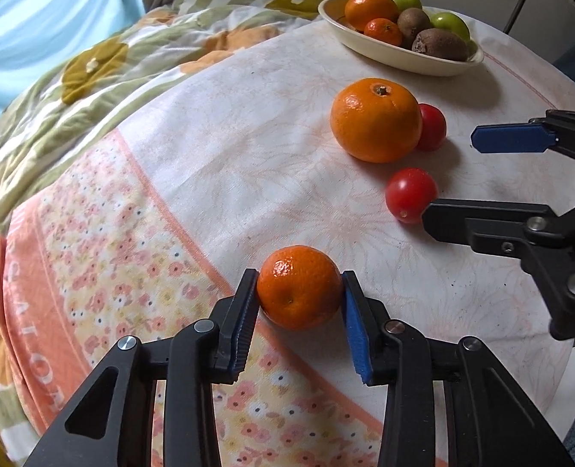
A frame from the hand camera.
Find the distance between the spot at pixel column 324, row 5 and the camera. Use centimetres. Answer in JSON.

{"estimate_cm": 21}

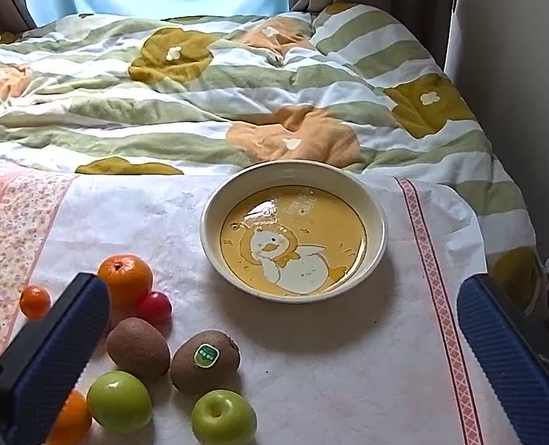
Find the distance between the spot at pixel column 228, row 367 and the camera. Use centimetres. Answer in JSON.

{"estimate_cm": 34}

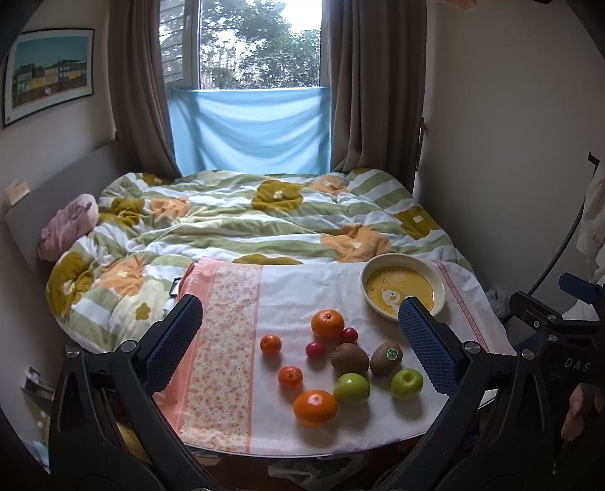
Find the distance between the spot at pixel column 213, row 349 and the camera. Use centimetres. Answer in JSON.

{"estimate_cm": 35}

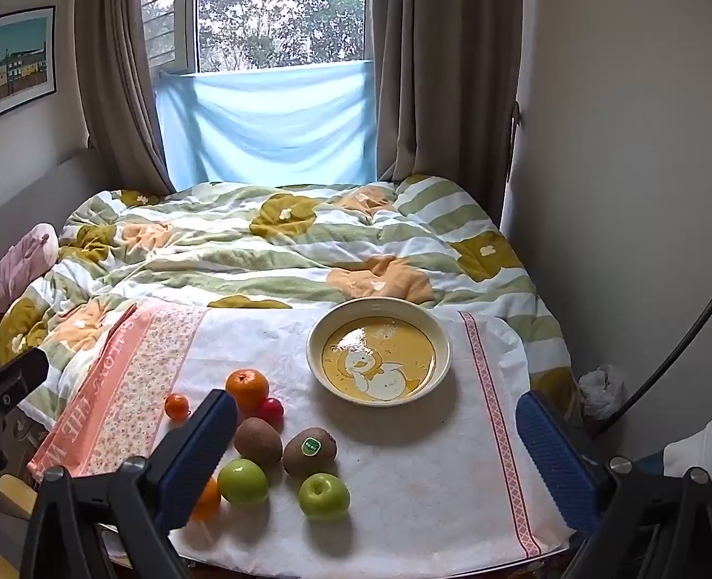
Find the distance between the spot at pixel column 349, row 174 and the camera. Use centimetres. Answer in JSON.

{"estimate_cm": 161}

